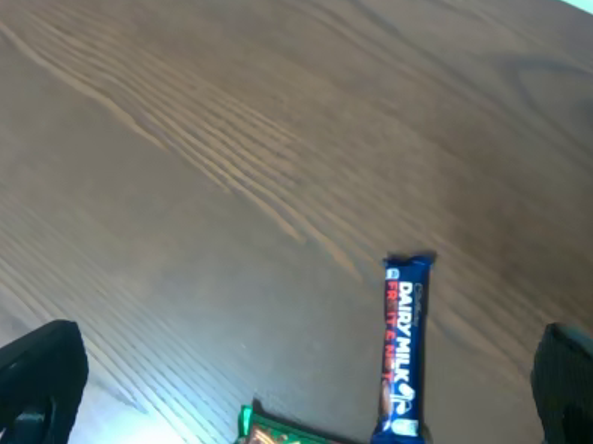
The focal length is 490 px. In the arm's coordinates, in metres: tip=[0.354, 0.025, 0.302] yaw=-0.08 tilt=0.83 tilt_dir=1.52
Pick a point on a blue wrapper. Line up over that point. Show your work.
Blue wrapper: at (407, 268)
Going straight down, the gripper lands at: (315, 362)
Gap right in the image ≈ 0.073 m
Gap up in the image ≈ 0.070 m
Image right, in the arm's axes = (cos(yaw), sin(yaw)) = (cos(-0.08), sin(-0.08)) = (0.997, -0.080)
Image up, in the arm's axes = (-sin(yaw), cos(yaw)) = (0.080, 0.997)
Move = gap right × image right + gap up × image up = 0.073 × (0.997, -0.080) + 0.070 × (0.080, 0.997) = (0.078, 0.064) m
Target = tip + move = (0.354, 0.025) + (0.078, 0.064) = (0.432, 0.089) m
Length of the move = √(0.078² + 0.064²) = 0.101 m
Already lined up (within 0.02 m)? 0.101 ≥ 0.02, so no
